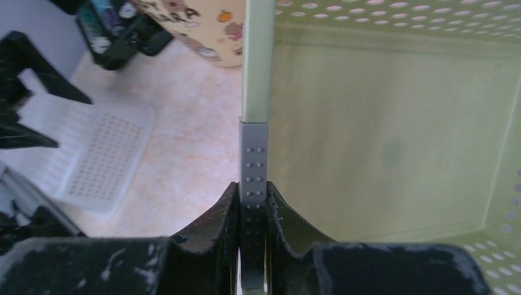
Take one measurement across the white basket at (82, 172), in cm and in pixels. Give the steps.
Actual span ~ 22.8 cm
Edges: (55, 198), (94, 88)
Apparent span = sqrt((94 - 55)**2 + (198 - 88)**2) = 117 px
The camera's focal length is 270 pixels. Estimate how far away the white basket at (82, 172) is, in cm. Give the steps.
Depth = focal length * actual span / apparent span = 270 * 22.8 / 117 = 52.6 cm
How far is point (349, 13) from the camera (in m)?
0.167
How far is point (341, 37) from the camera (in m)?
0.192
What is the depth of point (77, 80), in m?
0.699
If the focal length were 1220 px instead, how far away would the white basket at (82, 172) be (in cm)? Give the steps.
Depth = focal length * actual span / apparent span = 1220 * 22.8 / 117 = 237.7 cm
